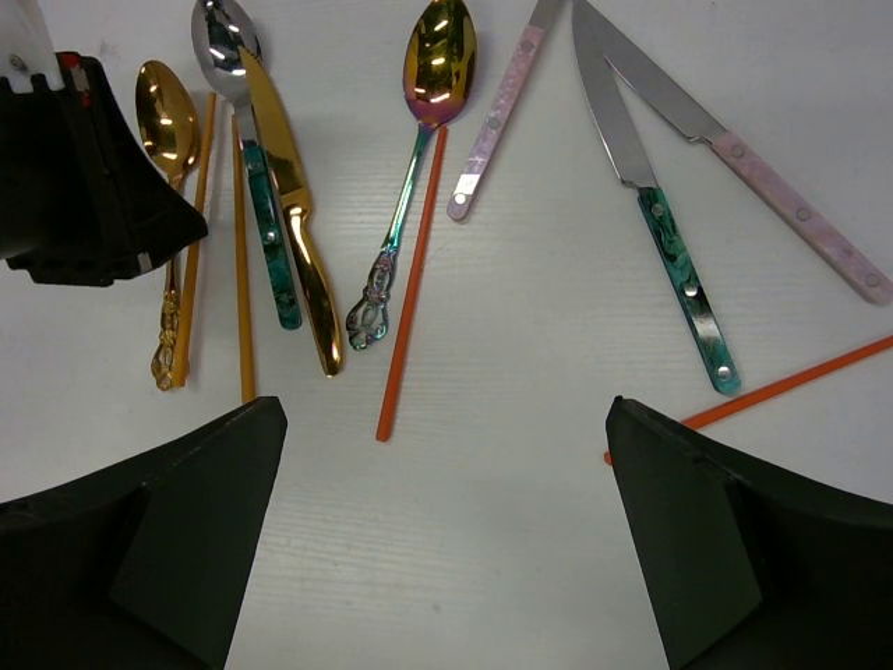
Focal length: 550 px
Prompt: how far is the pink-handled knife at x=507, y=98 off the gripper centerline, left or right? [inches]
Response: 1.4 right

Prompt: How far apart sideways are the gripper tips and the orange-red chopstick at x=398, y=363, and in what direction? [inches]
Response: 1.0 left

Prompt: Measure the sideways offset of the teal-handled knife at x=618, y=133 from the jaws. [inches]
Response: 3.8 right

Prompt: tool tip to the iridescent spoon at x=441, y=55, distance please
[inches]
Response: 8.9

Prompt: Give me the range from the camera to the pink-handled knife at x=507, y=98. [inches]
Response: 12.2

Prompt: If we only count the gripper's forward direction, how far is the orange-red chopstick at x=398, y=363 from the fingertips? [inches]
Response: 4.5

